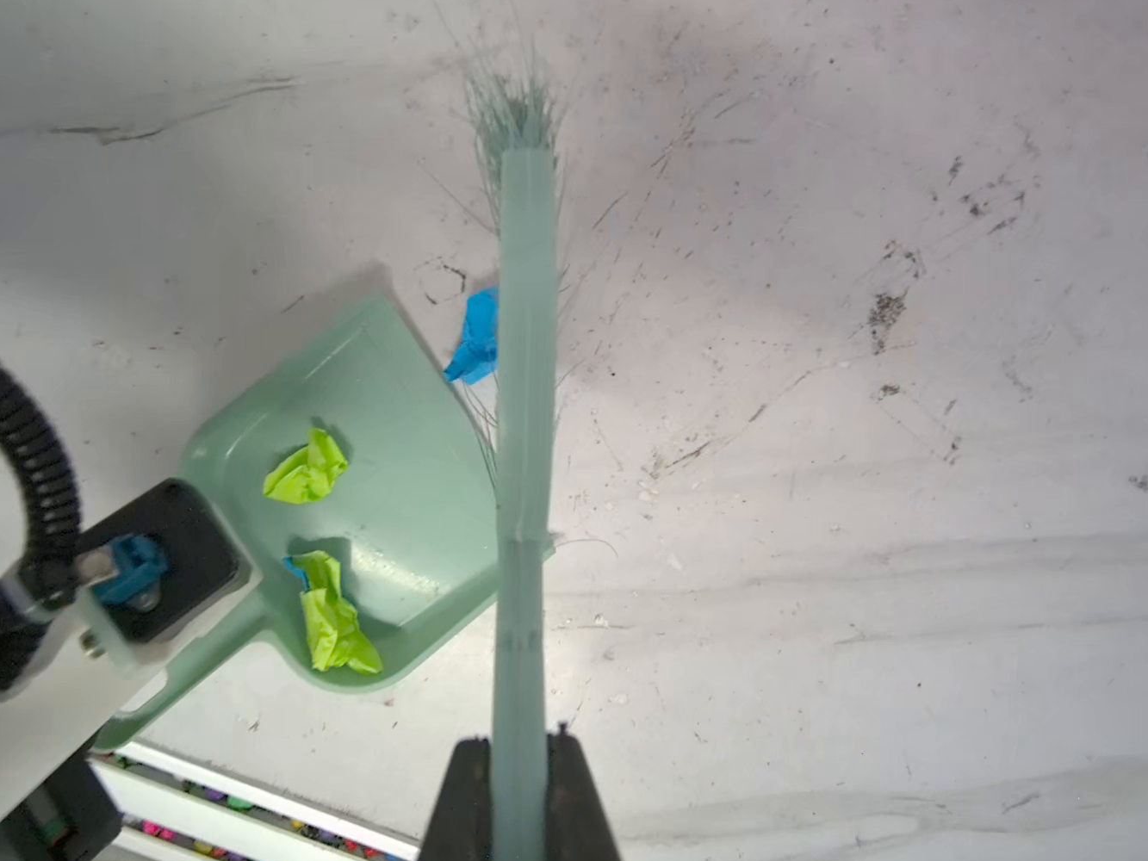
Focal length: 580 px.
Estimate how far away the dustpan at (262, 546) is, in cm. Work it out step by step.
Actual size ~ 14.4 cm
Edges: (186, 448), (373, 689)
Size in the image = sqrt((373 - 186)**2 + (689 - 448)**2) = 305 px
Distance from the camera = focal length * actual size / size in the image = 580 * 14.4 / 305 = 27.4 cm
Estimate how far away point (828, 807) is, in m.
0.311
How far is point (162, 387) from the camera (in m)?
0.285
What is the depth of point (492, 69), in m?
0.268
